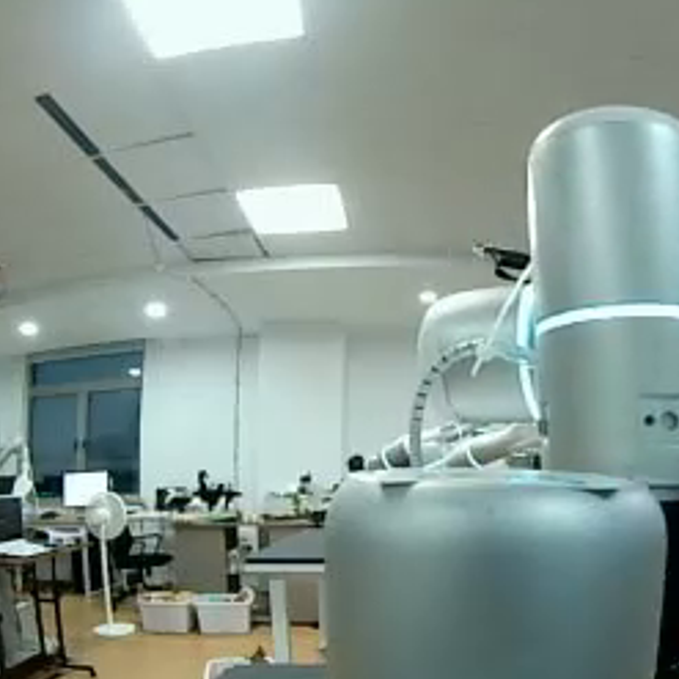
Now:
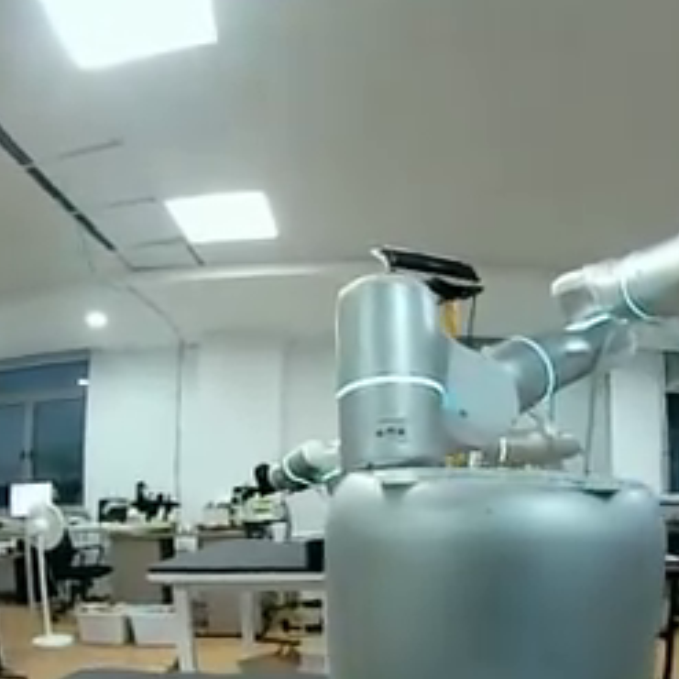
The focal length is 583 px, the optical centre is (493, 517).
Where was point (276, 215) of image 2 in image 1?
[347, 208]
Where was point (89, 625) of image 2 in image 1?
[152, 614]
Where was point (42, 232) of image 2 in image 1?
[105, 223]
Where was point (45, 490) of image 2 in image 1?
[100, 480]
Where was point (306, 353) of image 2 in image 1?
[367, 343]
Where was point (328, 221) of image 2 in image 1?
[398, 213]
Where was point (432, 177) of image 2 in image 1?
[506, 173]
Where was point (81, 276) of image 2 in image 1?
[142, 266]
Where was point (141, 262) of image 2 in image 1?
[204, 253]
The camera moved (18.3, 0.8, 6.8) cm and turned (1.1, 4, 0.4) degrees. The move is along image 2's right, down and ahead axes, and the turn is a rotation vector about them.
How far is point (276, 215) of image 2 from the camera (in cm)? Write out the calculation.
In image 1: (347, 208)
Lens distortion: too large to triangulate
Depth ≈ 289.5 cm
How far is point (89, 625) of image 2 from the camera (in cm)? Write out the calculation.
In image 1: (152, 614)
Lens distortion: too large to triangulate
Depth ≈ 319.7 cm
